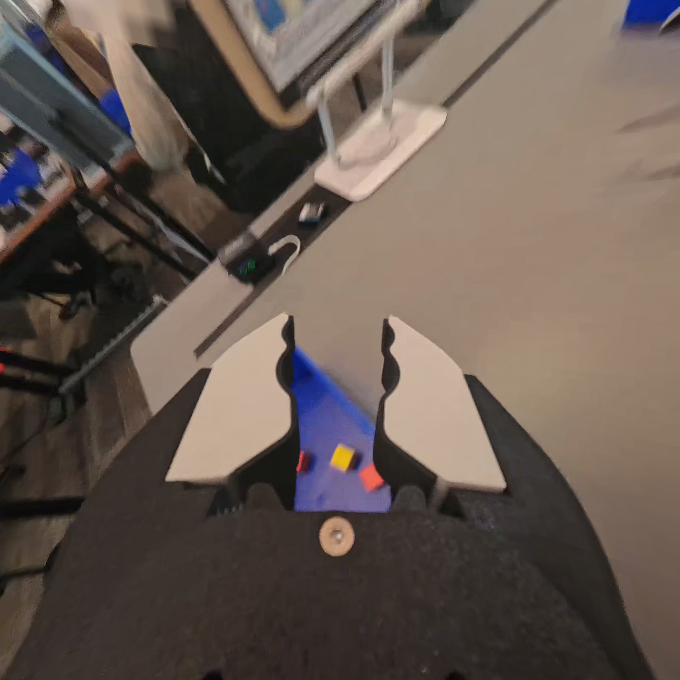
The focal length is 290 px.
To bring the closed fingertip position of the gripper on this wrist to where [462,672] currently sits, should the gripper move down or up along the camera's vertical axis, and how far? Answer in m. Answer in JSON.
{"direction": "down", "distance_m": 0.053}

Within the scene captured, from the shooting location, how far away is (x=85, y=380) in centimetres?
194.1

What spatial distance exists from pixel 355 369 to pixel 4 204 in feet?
5.761

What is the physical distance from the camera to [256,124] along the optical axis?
41.96 inches

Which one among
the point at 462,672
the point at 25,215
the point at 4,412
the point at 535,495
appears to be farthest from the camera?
the point at 4,412

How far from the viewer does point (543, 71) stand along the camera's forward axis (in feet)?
1.505

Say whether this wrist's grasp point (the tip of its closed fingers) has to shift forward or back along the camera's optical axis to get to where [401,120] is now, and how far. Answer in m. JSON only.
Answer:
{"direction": "forward", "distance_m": 0.398}

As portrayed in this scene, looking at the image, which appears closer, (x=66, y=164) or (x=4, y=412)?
(x=66, y=164)

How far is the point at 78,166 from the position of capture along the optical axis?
0.954 metres

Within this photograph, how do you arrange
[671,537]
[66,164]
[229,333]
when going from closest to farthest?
1. [671,537]
2. [229,333]
3. [66,164]

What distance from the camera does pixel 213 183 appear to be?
3.997ft

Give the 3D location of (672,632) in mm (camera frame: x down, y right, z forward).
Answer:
(201, 229, 197)

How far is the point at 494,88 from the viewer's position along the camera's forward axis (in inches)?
19.12

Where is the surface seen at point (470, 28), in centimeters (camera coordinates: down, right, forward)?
(-64.2, 26.9, 58.7)

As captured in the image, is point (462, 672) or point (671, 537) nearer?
point (462, 672)

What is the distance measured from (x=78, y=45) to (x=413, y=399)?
3676 mm

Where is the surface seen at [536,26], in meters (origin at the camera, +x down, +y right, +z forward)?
(-0.560, 0.351, 0.510)

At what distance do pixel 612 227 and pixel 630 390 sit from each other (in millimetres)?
187

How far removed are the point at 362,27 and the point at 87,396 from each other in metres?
2.359

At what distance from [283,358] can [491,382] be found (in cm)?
27.5

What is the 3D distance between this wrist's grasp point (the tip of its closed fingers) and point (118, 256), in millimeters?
3114

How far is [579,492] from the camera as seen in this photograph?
0.243m

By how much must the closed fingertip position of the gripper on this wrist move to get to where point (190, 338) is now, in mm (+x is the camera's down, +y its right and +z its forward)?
(7, -270, 375)

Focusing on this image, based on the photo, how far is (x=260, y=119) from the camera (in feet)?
3.491

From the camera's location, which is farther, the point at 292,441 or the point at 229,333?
the point at 229,333

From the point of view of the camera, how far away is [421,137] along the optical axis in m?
0.498

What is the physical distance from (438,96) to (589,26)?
0.774ft
